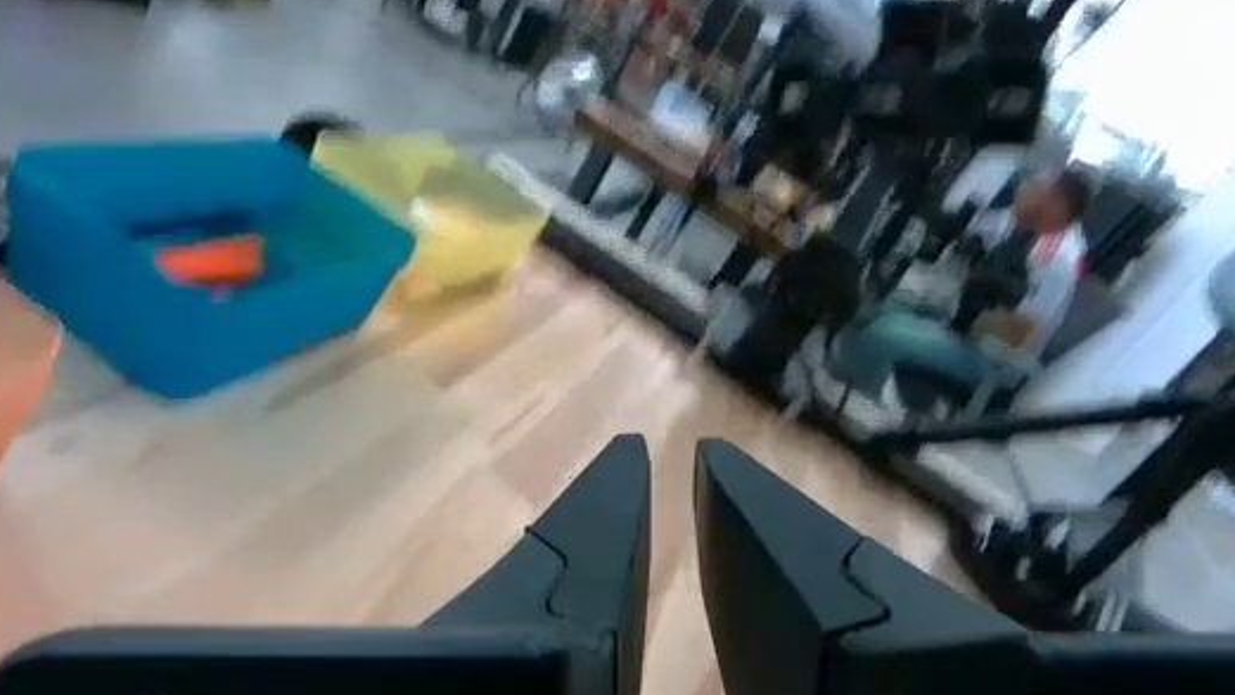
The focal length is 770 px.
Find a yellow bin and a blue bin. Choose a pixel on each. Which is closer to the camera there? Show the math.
Yellow bin: pixel (453, 240), depth ≈ 52.6 cm
Blue bin: pixel (91, 250), depth ≈ 33.5 cm
Comparison: 33.5 < 52.6
Closer to the camera: blue bin
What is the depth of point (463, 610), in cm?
6.1
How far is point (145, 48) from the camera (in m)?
2.89
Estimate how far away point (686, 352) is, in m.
0.76
